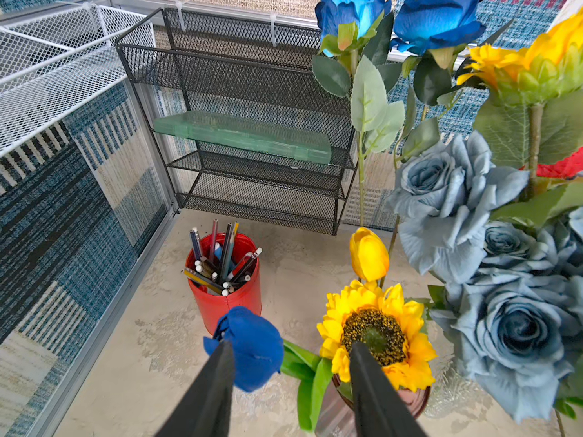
Input: The yellow tulip bud at pixel (369, 253) to the sunflower at pixel (377, 333), how far? (in millimetres) A rough figure will do. Leave out the unit.
Output: 62
Input: Depth to the blue bud at pixel (251, 347), please. (in millimetres) A rough figure will do. Leave out the unit.
Output: 131
Input: Which is nearest the camera out of the yellow tulip bud at pixel (369, 253) and the spot at (181, 373)?
Output: yellow tulip bud at pixel (369, 253)
